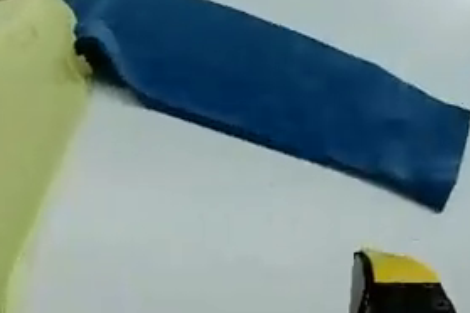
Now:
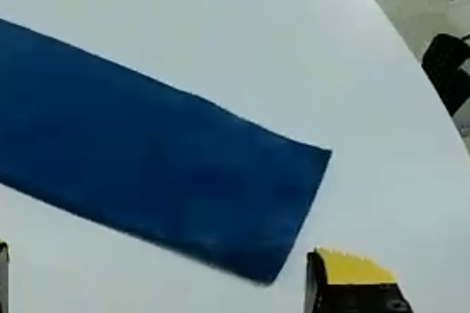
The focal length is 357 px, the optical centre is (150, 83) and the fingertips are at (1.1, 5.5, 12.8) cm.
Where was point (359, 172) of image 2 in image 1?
out of view
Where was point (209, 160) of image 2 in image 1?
[382, 113]
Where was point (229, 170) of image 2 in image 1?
[398, 121]
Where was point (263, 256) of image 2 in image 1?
[433, 188]
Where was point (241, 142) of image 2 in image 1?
[404, 100]
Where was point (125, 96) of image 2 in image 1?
[306, 58]
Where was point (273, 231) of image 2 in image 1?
[438, 169]
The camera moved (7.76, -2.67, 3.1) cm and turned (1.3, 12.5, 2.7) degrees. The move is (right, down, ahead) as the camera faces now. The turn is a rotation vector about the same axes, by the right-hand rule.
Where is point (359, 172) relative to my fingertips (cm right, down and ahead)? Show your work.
Match in image 1: out of view, so can't triangulate
Depth ≈ 18.9 cm
Right of the camera ≈ 12.9 cm
Down from the camera ≈ 5.5 cm
Offset = (right, down, depth) - fingertips = (12.9, 5.5, 18.9) - (1.1, 5.5, 12.8) = (11.8, 0.0, 6.1) cm
Between the fingers? no
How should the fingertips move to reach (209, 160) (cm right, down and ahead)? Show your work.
Match in image 1: (382, 113)
Lens distortion: too large to triangulate
Depth ≈ 20.3 cm
Right of the camera ≈ 3.5 cm
Down from the camera ≈ 4.5 cm
Offset = (right, down, depth) - fingertips = (3.5, 4.5, 20.3) - (1.1, 5.5, 12.8) = (2.4, -1.0, 7.5) cm
Between the fingers? no
